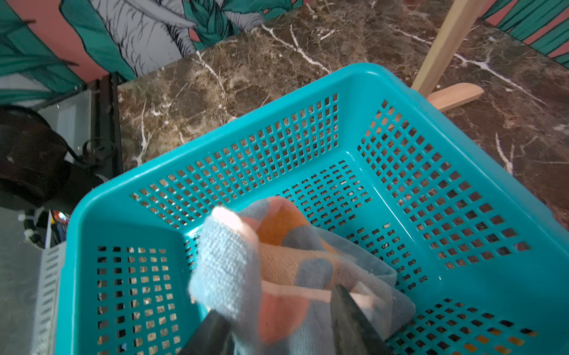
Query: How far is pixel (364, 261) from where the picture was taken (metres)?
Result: Around 0.217 meters.
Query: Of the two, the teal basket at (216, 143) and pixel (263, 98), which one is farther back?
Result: Pixel (263, 98).
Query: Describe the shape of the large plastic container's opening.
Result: The opening is roughly rectangular with rounded corners.
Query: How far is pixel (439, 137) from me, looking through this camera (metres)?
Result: Around 0.170 meters.
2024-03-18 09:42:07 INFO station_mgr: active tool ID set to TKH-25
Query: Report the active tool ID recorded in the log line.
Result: The active tool ID is TKH-25.
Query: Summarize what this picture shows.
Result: A soft cloth with orange, grey and pale patches is in a teal perforated plastic basket on a brown marbled surface, with dark gripper tips at the bottom edge.
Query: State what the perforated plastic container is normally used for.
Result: Holding or carrying household items
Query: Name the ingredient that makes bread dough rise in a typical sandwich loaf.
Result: Yeast
